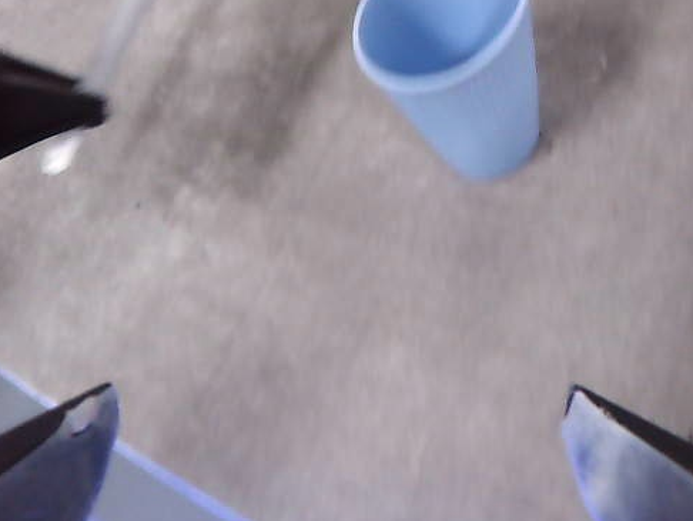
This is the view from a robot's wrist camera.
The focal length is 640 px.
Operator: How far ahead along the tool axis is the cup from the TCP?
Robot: about 24.6 centimetres
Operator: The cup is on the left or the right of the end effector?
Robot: right
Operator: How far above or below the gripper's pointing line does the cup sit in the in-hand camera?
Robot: 7.1 centimetres up
